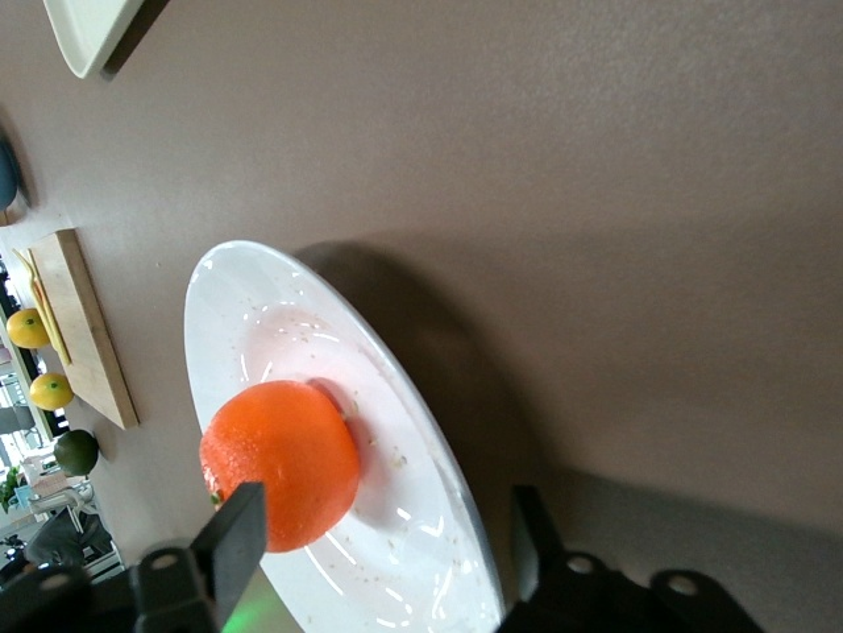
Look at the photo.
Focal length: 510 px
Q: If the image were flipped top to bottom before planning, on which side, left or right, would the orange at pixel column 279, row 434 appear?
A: left
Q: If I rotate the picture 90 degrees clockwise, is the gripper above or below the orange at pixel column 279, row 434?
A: below
